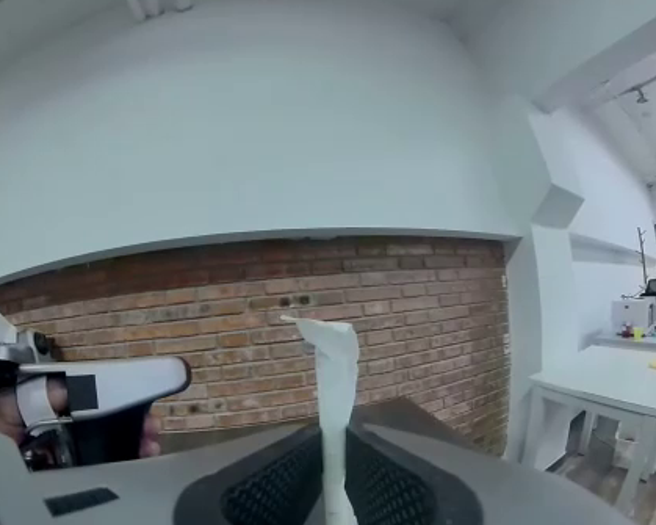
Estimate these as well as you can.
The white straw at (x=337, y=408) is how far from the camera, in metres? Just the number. 0.093
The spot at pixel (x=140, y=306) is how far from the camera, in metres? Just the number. 0.715
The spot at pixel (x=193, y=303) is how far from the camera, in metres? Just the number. 0.759
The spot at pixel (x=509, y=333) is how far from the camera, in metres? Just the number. 1.018
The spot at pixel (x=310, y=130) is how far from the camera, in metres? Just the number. 0.830
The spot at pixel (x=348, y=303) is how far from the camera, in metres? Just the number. 0.869
